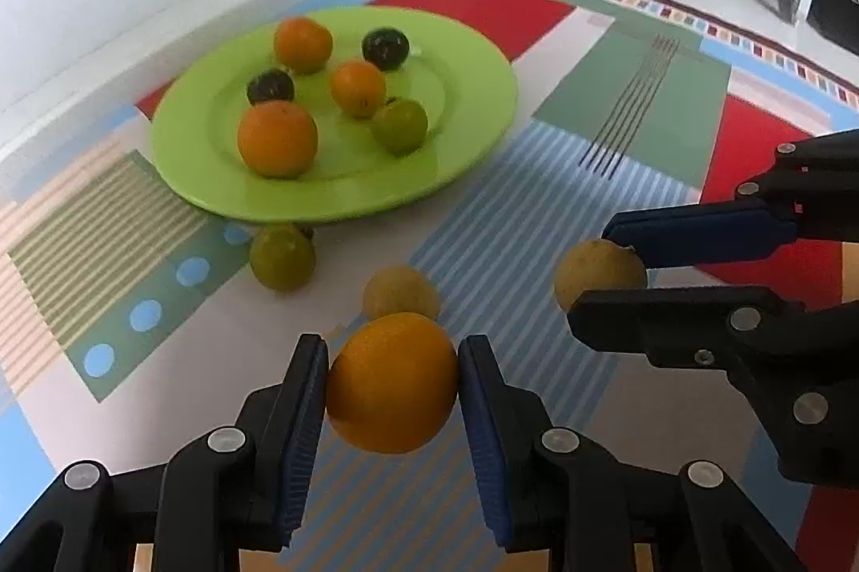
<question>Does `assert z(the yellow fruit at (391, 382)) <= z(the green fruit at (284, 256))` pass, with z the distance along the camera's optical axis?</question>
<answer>yes</answer>
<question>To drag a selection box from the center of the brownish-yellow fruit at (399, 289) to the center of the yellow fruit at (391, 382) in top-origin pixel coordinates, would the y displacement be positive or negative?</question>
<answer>positive</answer>
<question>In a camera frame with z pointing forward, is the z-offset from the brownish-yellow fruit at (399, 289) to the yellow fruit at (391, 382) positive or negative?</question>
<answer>negative</answer>
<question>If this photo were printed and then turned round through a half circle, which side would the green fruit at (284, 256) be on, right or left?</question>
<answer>right</answer>
